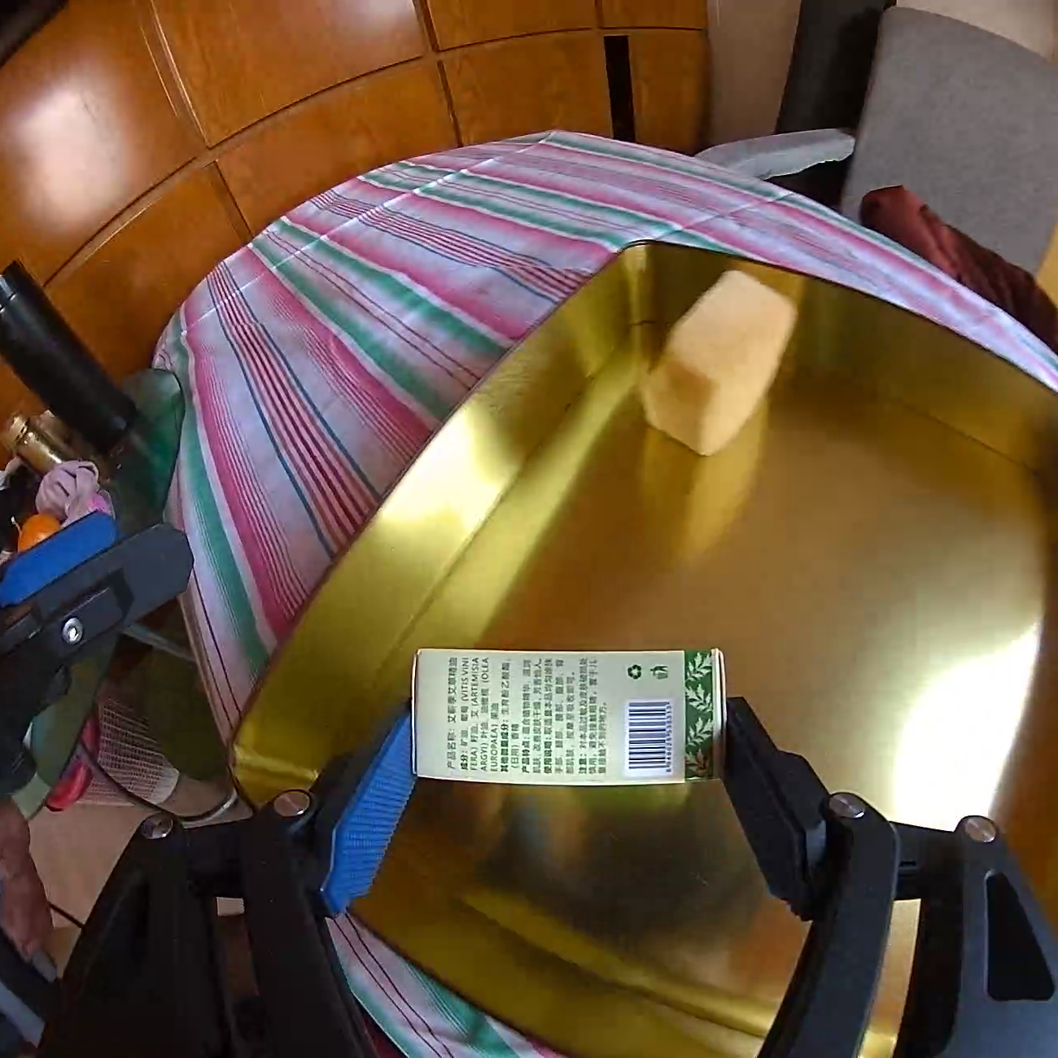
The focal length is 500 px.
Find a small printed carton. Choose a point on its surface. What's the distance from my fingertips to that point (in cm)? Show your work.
Where the fingertips would meet: at (571, 705), depth: about 12.9 cm
Small printed carton: at (566, 717), depth: about 10.4 cm
Forward = object depth - fingertip depth = 10.4 - 12.9 = -2.5 cm
Right of the fingertips: about -0.1 cm
Down from the fingertips: about -0.4 cm
Distance = sqrt(forward^2 + right^2 + down^2) = sqrt((-2.5)^2 + (-0.1)^2 + (-0.4)^2) = 2.5 cm
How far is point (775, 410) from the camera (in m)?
0.191
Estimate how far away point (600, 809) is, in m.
0.131
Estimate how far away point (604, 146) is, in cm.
41.2
